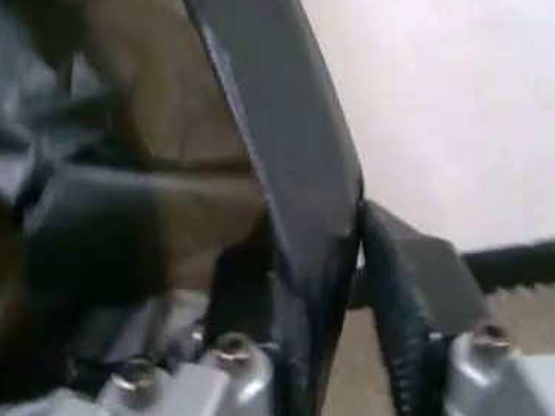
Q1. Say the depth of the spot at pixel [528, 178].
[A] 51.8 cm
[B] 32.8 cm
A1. A

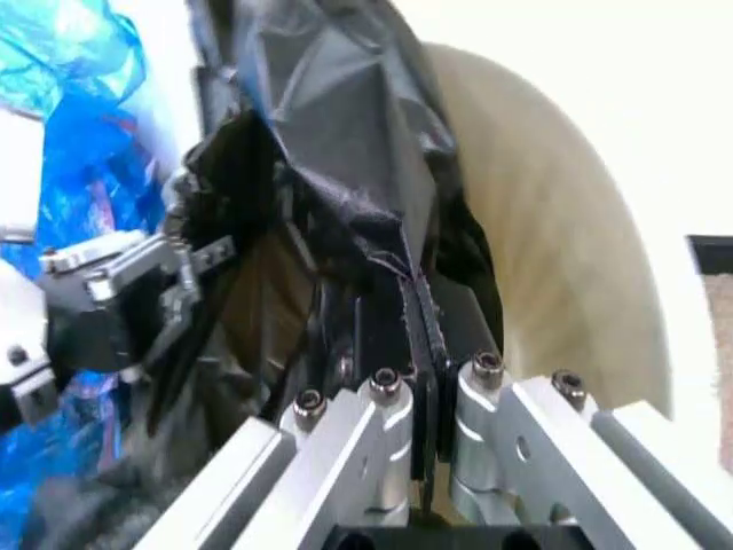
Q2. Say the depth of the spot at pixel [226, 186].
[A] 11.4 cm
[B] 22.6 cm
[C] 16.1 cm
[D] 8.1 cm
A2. B

